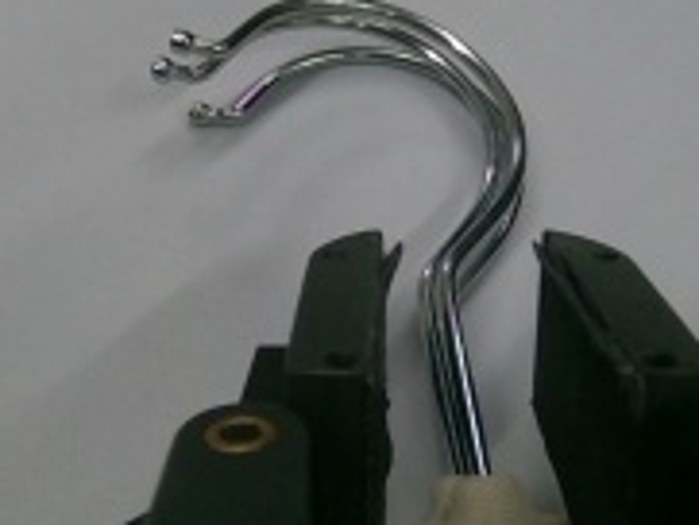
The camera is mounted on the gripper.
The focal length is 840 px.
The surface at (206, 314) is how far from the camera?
About 11.7 centimetres

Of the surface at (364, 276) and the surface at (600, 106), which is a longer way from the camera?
The surface at (600, 106)

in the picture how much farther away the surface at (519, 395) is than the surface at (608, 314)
About 3.6 centimetres

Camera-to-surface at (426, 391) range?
About 11.3 centimetres

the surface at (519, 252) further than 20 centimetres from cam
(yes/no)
No

